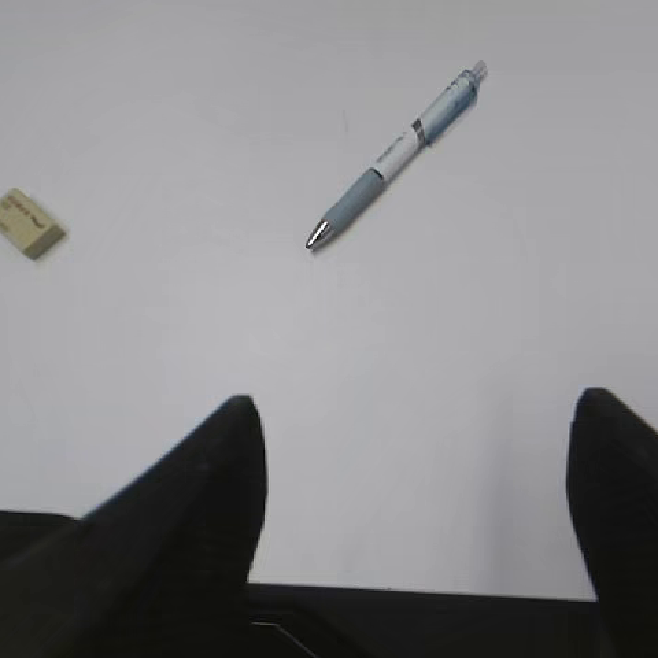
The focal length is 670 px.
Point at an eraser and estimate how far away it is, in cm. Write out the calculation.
Location: (15, 213)
Opposite edges: (1, 199), (49, 247)
Apparent size = sqrt((49 - 1)^2 + (247 - 199)^2) = 68 px
Actual size: about 3.4 cm
Distance = focal length * actual size / apparent size = 670 * 3.4 / 68 = 33.5 cm
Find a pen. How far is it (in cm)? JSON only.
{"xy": [459, 95], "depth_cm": 36.4}
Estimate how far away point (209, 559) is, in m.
0.091
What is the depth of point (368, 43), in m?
0.385
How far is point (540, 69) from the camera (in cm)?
38.0
